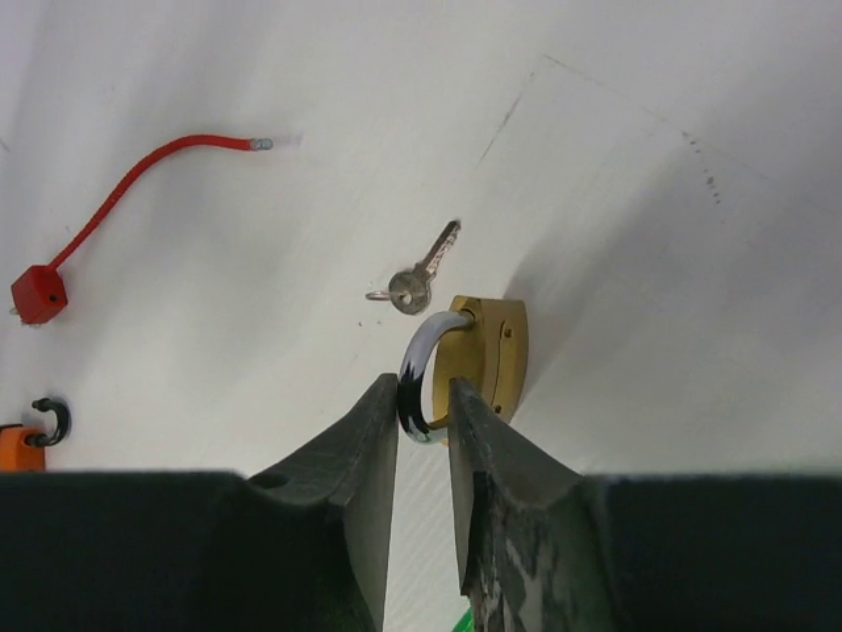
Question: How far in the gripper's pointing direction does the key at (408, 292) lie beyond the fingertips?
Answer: Moving straight along its axis, the tool tip reaches the level of the key at (408, 292) after 6.5 cm.

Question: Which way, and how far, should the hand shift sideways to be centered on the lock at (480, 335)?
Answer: Measured left/right from the fingertips, the lock at (480, 335) sits 1.7 cm right.

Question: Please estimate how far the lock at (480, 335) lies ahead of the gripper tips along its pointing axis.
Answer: Projected onto the approach axis, the distance from the fingertips to the lock at (480, 335) comes to 1.6 cm.

